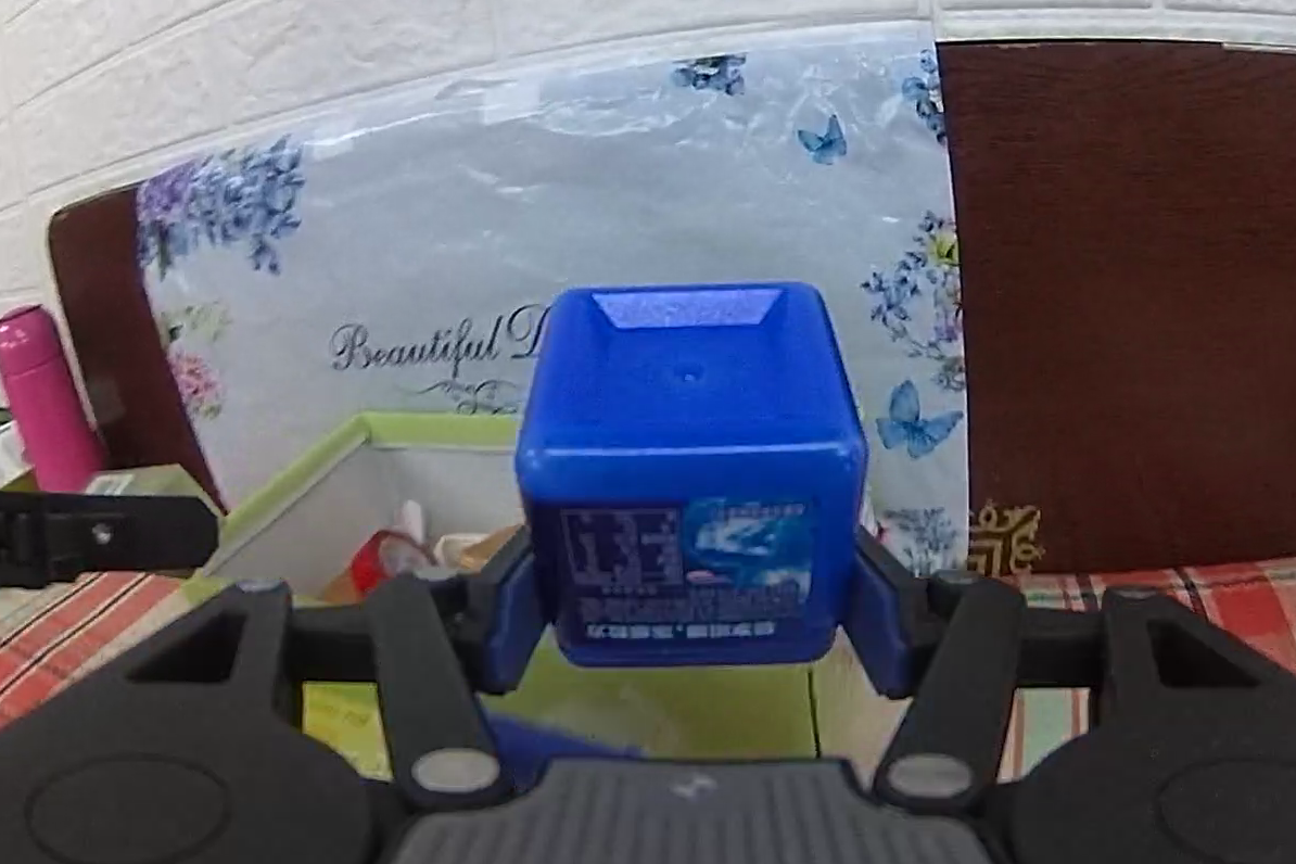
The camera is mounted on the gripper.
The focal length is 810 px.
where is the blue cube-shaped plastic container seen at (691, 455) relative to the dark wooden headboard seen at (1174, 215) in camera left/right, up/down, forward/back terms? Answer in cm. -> 20.0 to the left, 6.7 down, 18.3 back
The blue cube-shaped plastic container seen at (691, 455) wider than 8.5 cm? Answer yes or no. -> No.
